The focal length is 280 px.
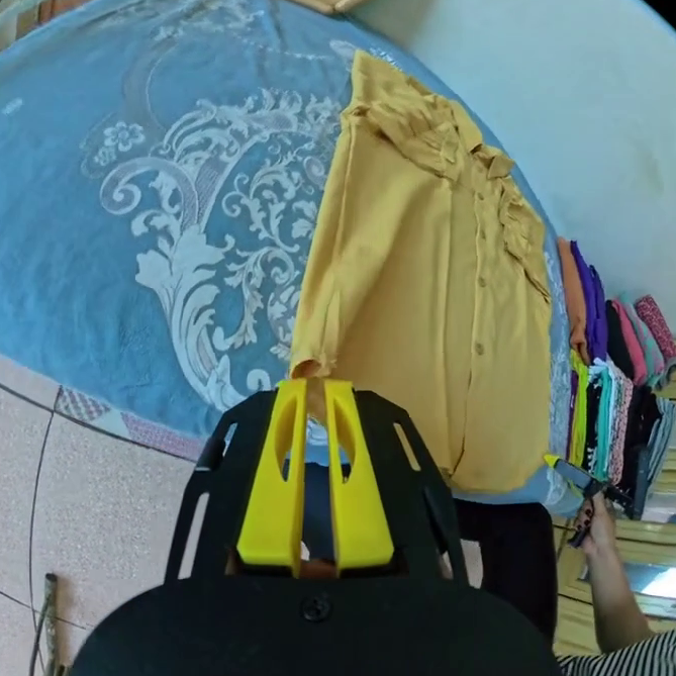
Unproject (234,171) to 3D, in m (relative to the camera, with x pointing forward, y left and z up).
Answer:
(0.282, 0.109, 0.191)

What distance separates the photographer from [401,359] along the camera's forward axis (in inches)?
13.20

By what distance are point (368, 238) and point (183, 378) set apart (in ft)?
0.830

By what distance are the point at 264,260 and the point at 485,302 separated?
1.351 feet

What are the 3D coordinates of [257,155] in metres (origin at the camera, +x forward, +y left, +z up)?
(0.303, 0.090, 0.225)

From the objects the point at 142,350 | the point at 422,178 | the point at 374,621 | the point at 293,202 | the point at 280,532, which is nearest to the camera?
the point at 374,621

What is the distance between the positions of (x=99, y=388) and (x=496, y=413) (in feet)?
1.897

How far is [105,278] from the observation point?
0.192 m

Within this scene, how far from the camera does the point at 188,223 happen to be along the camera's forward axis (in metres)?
0.242

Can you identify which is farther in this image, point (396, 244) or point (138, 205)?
point (396, 244)

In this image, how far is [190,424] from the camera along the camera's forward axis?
23.1cm

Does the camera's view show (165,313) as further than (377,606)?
Yes

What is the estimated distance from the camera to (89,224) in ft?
0.619

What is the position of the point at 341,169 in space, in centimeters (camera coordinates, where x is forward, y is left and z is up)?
(34.5, -0.7, 22.2)

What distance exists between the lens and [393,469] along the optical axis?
77 millimetres

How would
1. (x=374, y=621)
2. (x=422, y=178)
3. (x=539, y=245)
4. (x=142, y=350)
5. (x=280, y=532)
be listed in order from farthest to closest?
(x=539, y=245) > (x=422, y=178) > (x=142, y=350) > (x=280, y=532) > (x=374, y=621)

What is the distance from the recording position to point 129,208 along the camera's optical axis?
0.697 ft

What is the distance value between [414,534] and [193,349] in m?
0.224

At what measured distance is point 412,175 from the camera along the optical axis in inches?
18.08

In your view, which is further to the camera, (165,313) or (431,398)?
(431,398)

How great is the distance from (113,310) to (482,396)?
1.677 ft

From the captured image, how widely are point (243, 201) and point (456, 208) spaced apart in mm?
435

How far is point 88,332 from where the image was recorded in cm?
18.0
